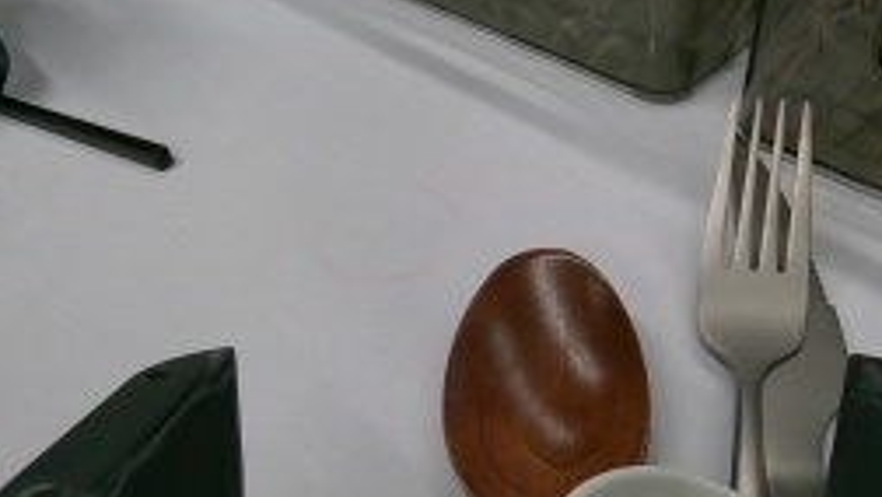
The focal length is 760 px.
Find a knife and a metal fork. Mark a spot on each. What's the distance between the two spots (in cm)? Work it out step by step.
Knife: pixel (799, 390), depth ≈ 15.4 cm
Metal fork: pixel (754, 281), depth ≈ 17.0 cm
Gap in the image plane ≈ 2.3 cm
Depth gap = 17.0 - 15.4 = 1.6 cm
Total distance = √(gap in the image plane² + depth gap²) = √(2.3² + 1.6²) = 2.8 cm
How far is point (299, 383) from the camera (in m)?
0.174
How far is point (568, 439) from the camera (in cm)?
14.4
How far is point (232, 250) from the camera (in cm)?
20.7
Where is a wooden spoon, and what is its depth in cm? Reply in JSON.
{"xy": [544, 383], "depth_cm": 15.0}
